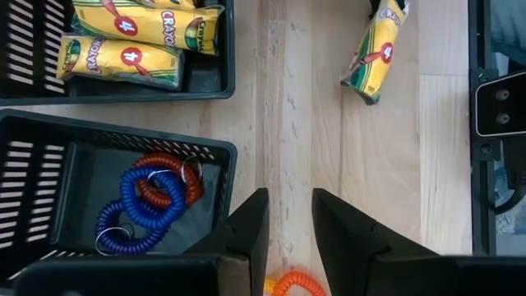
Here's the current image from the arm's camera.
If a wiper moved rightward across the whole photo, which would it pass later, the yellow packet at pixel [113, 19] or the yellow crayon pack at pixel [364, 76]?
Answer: The yellow crayon pack
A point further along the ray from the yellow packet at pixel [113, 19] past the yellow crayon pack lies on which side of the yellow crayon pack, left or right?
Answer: Right
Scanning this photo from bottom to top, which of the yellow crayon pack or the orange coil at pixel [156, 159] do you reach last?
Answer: The yellow crayon pack
